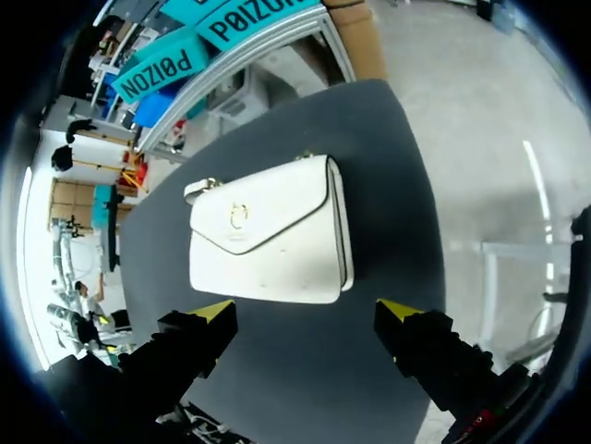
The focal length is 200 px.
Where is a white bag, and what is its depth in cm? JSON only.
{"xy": [269, 236], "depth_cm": 17.4}
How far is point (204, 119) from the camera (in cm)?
154.0
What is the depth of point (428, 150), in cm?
72.8
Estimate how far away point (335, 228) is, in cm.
15.4
